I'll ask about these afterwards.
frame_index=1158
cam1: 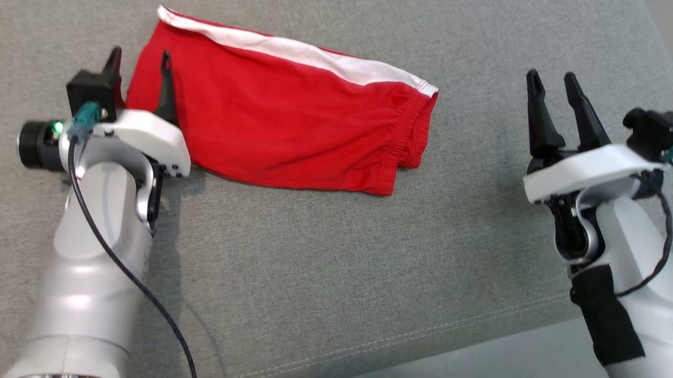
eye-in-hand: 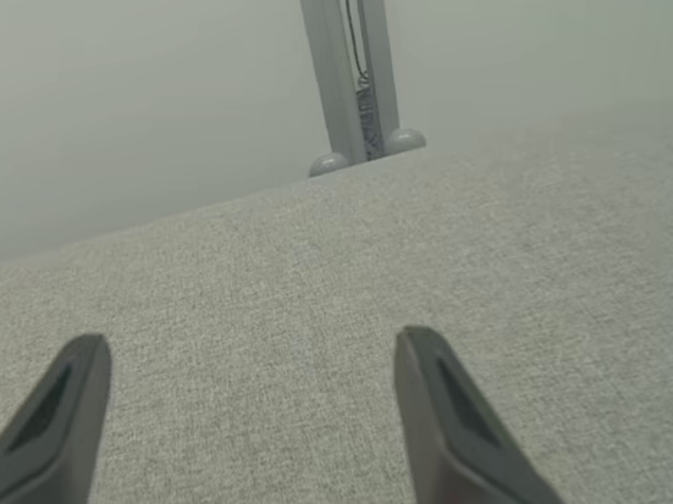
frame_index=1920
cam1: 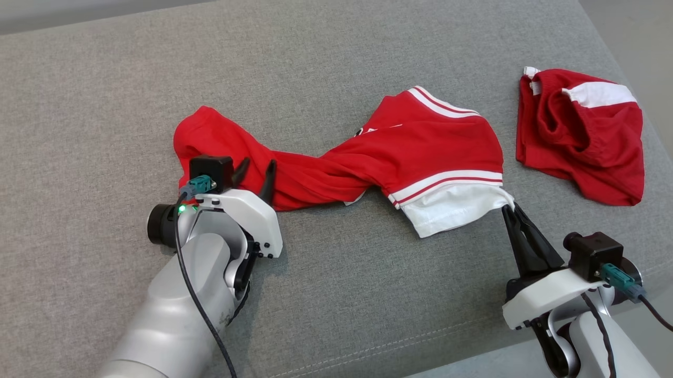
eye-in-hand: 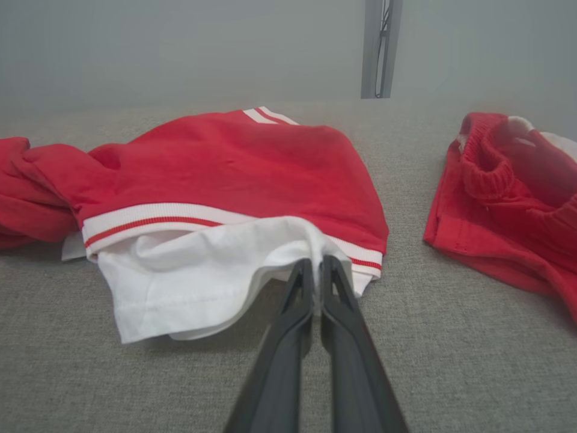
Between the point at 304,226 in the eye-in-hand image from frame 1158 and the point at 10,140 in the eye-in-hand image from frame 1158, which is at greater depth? The point at 10,140 in the eye-in-hand image from frame 1158
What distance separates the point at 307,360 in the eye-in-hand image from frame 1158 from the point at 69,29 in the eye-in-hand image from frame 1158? 0.423 metres
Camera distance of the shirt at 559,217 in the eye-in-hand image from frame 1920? 0.139 metres
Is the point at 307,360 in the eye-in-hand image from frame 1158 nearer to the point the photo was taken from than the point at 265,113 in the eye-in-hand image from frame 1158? Yes
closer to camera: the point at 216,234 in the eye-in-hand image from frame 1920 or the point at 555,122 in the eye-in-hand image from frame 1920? The point at 216,234 in the eye-in-hand image from frame 1920
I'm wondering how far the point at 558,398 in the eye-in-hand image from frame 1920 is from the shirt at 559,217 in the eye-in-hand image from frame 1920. 0.085 metres
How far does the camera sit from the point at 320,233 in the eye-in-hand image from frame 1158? 0.338 metres
